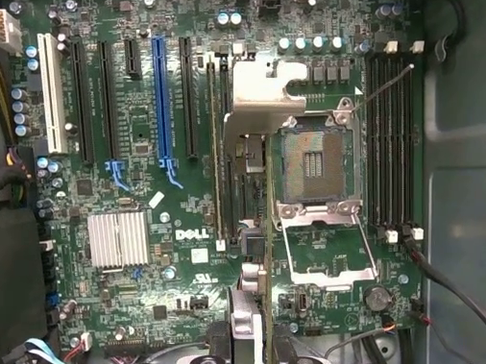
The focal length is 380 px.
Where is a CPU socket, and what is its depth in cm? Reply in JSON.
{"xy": [315, 166], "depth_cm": 30.3}
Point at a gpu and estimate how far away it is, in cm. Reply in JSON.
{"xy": [246, 335], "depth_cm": 13.0}
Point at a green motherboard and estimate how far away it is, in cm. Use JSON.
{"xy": [172, 235], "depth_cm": 30.6}
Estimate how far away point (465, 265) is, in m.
0.266
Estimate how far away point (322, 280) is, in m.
0.264
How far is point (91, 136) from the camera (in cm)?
29.2
